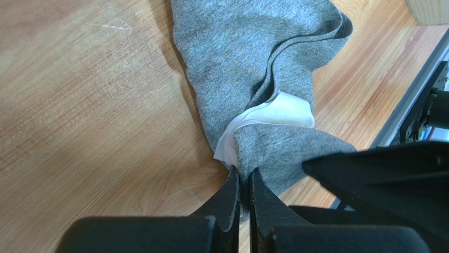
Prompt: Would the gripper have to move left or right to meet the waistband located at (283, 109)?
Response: Right

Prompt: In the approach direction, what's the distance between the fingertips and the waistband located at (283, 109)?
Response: About 1.1 inches

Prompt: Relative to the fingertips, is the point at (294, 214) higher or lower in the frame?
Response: Lower

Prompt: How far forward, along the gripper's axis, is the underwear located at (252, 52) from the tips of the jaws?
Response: About 1.6 inches

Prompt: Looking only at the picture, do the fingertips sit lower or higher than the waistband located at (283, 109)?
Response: Lower

